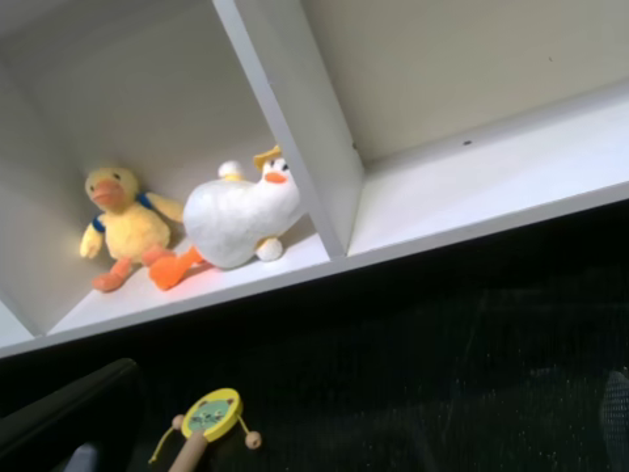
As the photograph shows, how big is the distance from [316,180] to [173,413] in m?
0.248

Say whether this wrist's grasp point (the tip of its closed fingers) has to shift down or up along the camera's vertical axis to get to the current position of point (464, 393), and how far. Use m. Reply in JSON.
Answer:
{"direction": "down", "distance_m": 0.074}

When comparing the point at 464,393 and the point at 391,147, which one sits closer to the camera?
the point at 464,393

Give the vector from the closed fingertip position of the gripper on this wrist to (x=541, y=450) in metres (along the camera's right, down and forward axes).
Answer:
(0.117, 0.087, 0.126)

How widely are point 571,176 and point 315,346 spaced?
0.250 m

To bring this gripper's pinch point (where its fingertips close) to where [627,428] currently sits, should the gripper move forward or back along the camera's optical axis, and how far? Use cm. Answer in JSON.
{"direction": "back", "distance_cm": 1.9}

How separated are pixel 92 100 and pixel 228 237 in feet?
0.778

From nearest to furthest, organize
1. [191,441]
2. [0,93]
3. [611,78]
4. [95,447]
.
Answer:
[95,447] → [191,441] → [611,78] → [0,93]

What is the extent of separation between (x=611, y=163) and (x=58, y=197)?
0.517 meters

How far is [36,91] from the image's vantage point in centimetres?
46.9

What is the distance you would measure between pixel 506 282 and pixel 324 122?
205 millimetres

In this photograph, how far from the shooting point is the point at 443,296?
0.367m

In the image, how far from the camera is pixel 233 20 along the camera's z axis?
10.07 inches

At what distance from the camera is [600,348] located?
0.261 meters

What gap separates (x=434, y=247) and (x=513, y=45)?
0.243 meters

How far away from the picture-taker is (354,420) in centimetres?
29.9

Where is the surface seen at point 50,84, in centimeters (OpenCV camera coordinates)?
(-27.0, -15.6, 46.3)

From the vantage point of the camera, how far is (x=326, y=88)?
415 millimetres

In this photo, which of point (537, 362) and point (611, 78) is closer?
point (537, 362)

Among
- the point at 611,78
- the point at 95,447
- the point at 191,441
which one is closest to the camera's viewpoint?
the point at 95,447

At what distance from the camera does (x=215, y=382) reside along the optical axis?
1.334 feet

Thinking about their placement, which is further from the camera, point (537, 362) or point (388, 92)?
point (388, 92)

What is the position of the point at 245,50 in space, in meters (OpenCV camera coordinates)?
(-0.041, -0.111, 0.262)

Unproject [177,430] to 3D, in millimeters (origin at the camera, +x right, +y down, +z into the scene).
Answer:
(-115, 165, 371)

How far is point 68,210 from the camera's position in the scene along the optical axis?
48.6 centimetres

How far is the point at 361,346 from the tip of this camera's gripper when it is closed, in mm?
271

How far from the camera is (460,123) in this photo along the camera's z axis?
449 millimetres
